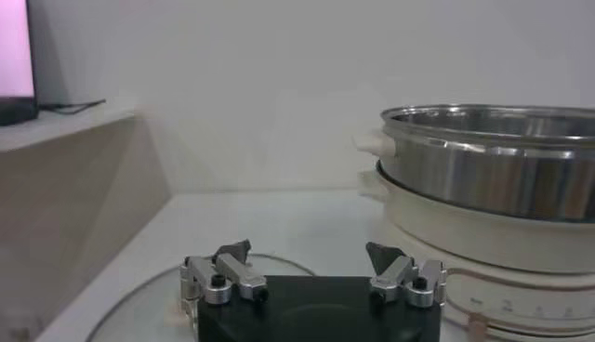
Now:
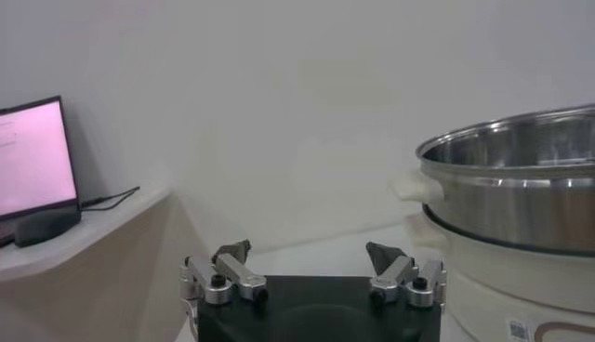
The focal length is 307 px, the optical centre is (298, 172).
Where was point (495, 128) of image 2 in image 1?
[454, 112]
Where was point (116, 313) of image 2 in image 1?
[61, 226]
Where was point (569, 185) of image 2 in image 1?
[498, 152]
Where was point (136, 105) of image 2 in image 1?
[114, 13]
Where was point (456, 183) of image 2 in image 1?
[408, 142]
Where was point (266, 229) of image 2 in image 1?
[228, 169]
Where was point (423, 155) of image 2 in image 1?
[386, 118]
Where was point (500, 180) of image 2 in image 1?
[446, 143]
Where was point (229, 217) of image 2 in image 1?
[193, 151]
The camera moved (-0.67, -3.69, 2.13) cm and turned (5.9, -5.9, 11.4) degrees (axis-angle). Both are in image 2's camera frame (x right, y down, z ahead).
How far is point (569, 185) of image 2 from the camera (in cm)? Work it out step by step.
Match in image 1: (498, 152)
Lens distortion: small
Corrected for the turn = (498, 152) rotated by (-5.9, 5.9, -11.4) degrees = (539, 138)
Shift in y = 138 - 185 = -47 px
Pixels from centre = 138 - 172 = -34 px
Depth = (focal length × move down - pixels from centre × move ahead) / shift = (307 × (-3.69) - (-34) × 2.13) / (-47) = (-1132.83 - (-72.42)) / (-47) = -1060.41 / (-47) = 22.6 cm
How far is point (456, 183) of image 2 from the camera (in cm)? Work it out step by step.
Match in image 1: (408, 142)
Lens distortion: small
Corrected for the turn = (408, 142) rotated by (-5.9, 5.9, -11.4) degrees = (438, 148)
Shift in y = 148 - 183 = -35 px
Pixels from centre = 148 - 172 = -24 px
Depth = (focal length × move down - pixels from centre × move ahead) / shift = (307 × (-3.69) - (-24) × 2.13) / (-35) = (-1132.83 - (-51.12)) / (-35) = -1081.71 / (-35) = 30.9 cm
